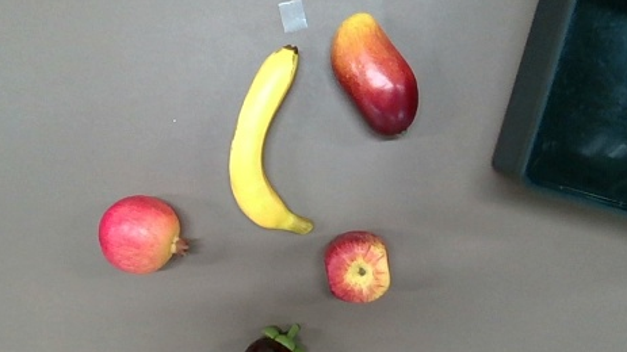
quick one: does the apple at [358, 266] move right or left to get to the curved yellow banana?
Left
Toward the curved yellow banana in the image: is the apple moved up or down?
Up
Please say whether the apple is too wide for gripper fingers that open to 3 cm.
Yes
Which horizontal direction in the frame leads the box at [610, 123] to the curved yellow banana?
Left
In the image, is the apple down or up with respect to the box at [610, 123]?
Down
